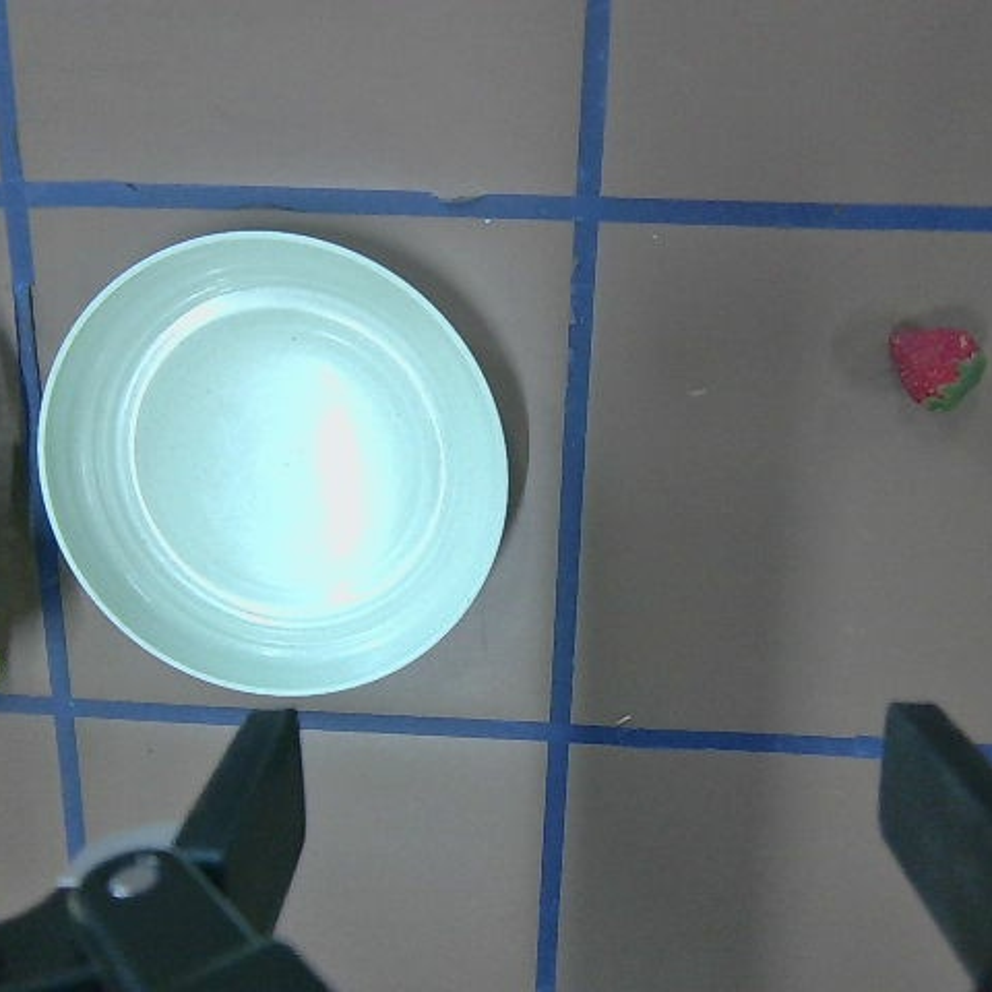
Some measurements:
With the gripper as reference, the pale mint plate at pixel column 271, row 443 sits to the left.
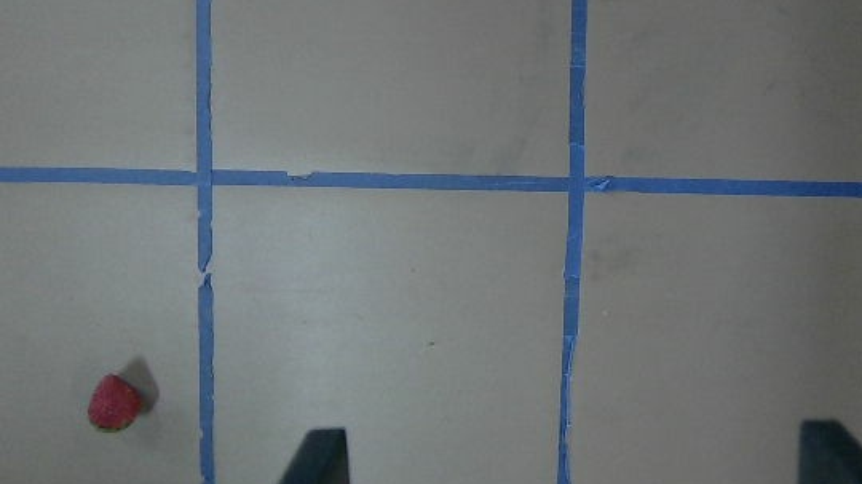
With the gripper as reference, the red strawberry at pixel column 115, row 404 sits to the left.
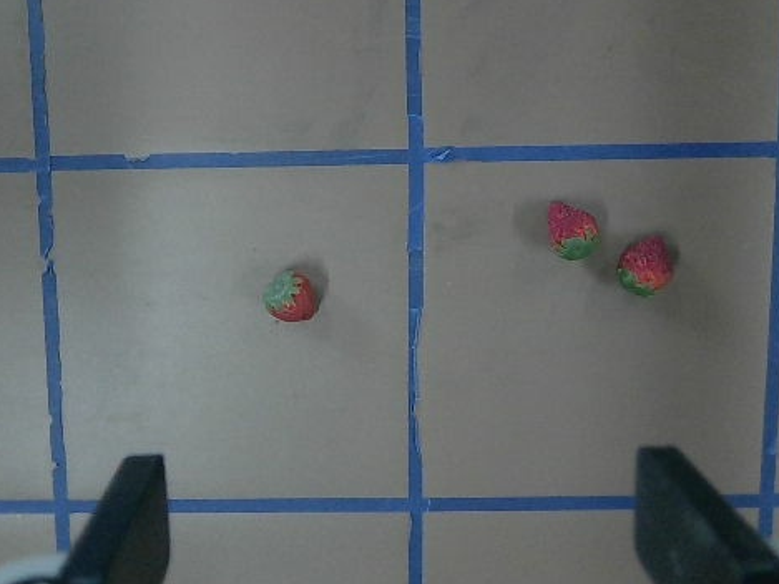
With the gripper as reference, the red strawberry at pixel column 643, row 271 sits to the right.
